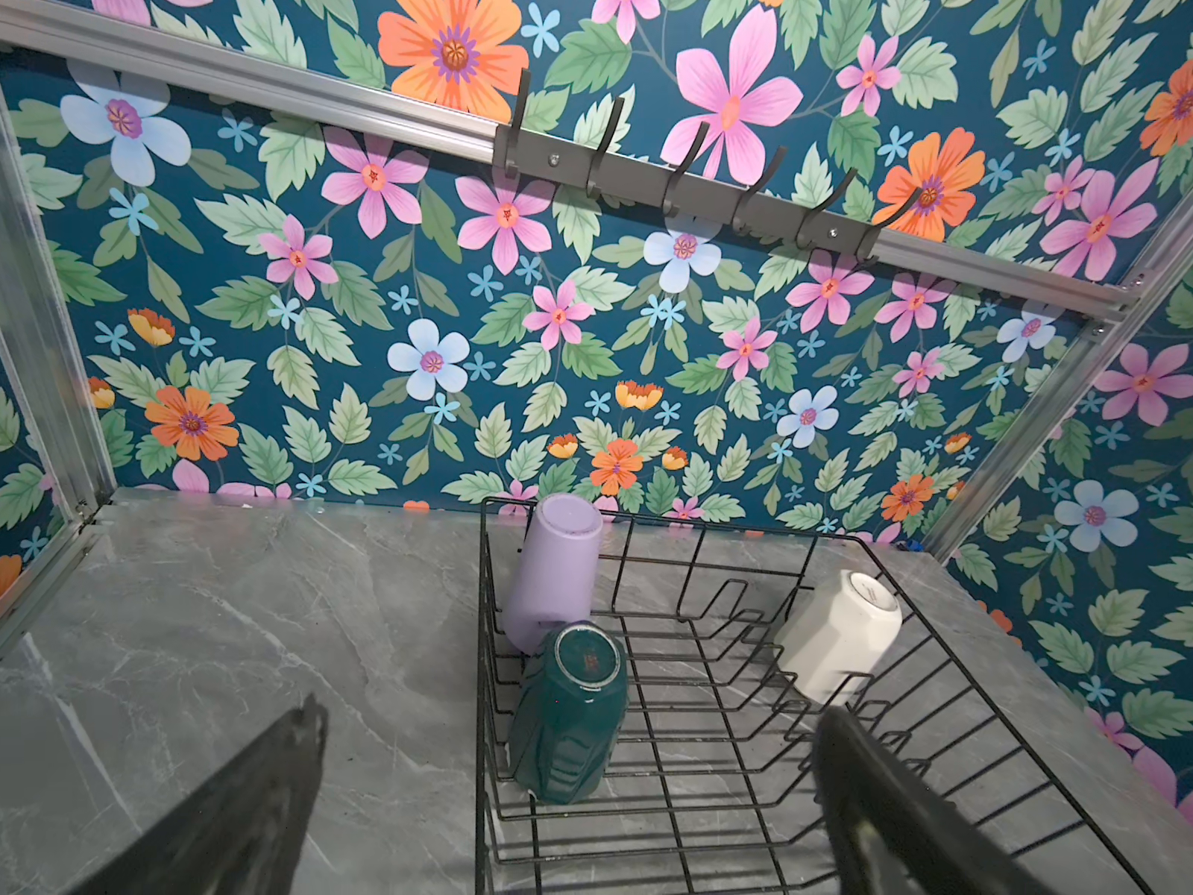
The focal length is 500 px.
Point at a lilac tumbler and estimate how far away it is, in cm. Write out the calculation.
Position in the image: (549, 601)
Endpoints: (519, 565), (593, 587)
Span in the image = √((593 - 519)² + (587 - 565)²) = 77 px
Physical span ≈ 6.8 cm
Depth = focal length × physical span / span in the image = 500 × 6.8 / 77 = 44.2 cm
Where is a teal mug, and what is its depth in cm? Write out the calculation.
Position in the image: (569, 716)
Endpoints: (548, 801), (591, 624)
Span in the image = √((591 - 548)² + (801 - 624)²) = 182 px
Physical span ≈ 12.9 cm
Depth = focal length × physical span / span in the image = 500 × 12.9 / 182 = 35.4 cm
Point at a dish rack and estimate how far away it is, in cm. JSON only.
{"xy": [698, 815], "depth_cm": 41.4}
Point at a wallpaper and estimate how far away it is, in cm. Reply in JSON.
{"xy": [1141, 557], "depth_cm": 61.9}
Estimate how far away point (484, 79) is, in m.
0.429
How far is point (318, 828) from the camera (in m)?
0.350
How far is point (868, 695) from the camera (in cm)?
55.4
